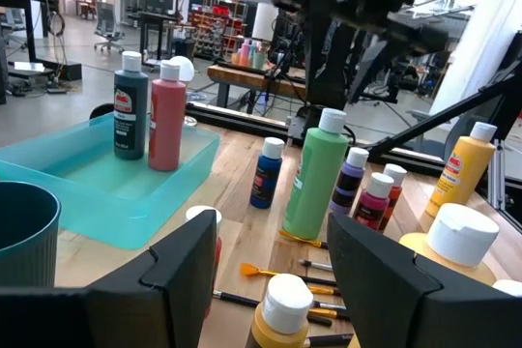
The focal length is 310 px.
Would moving the gripper rightward in the image take it from the red bottle near (167, 87) toward the green bottle near (326, 143)?
Yes
Which edge of the image, right or left, is the red bottle near (167, 87) closer to than the gripper is?
Left
Could a small rightward step, from the camera's view, help line the gripper up with the green bottle near (326, 143)?
Yes
